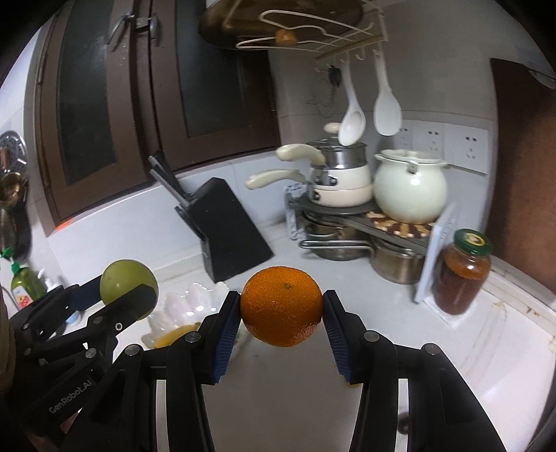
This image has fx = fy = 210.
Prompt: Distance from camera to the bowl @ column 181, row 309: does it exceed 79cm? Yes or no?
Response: no

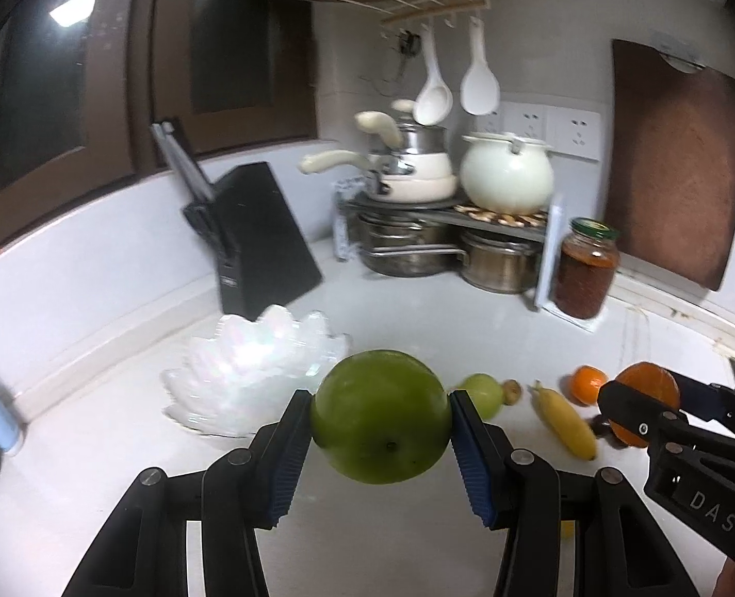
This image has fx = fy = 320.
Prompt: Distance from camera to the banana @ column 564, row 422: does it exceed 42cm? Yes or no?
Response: no

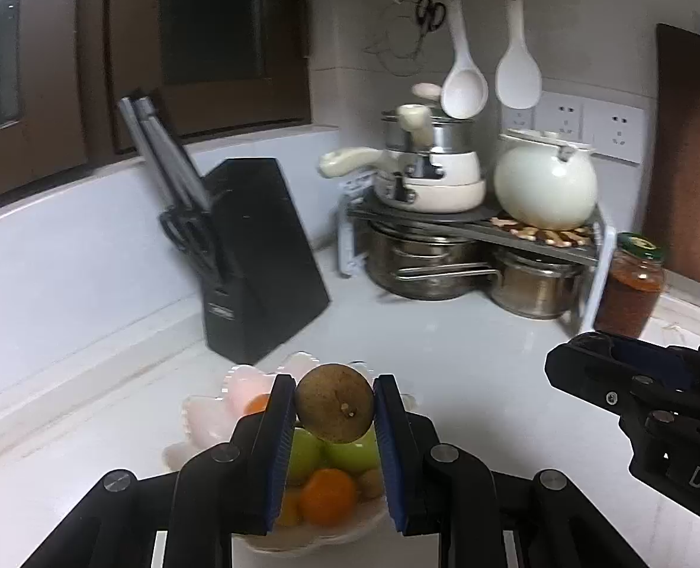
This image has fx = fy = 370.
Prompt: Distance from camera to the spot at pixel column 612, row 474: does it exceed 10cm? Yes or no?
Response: yes

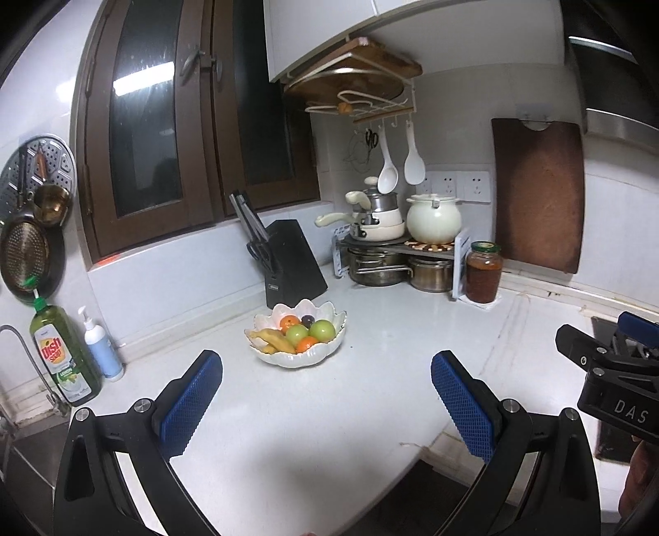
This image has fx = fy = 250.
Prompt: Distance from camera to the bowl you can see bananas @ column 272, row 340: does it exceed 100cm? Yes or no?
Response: no

